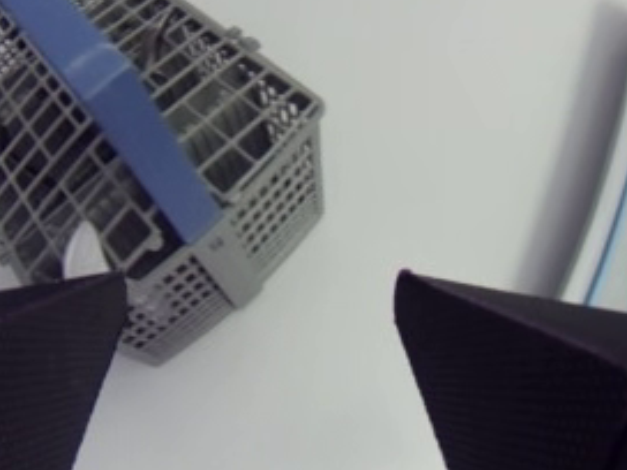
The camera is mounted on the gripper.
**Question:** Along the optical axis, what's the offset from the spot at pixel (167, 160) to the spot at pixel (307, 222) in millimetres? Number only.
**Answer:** 153

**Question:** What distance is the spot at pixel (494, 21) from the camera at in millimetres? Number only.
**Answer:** 382

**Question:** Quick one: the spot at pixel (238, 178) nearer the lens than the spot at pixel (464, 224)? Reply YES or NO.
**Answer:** YES.

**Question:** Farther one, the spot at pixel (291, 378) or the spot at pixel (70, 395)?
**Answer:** spot at pixel (291, 378)

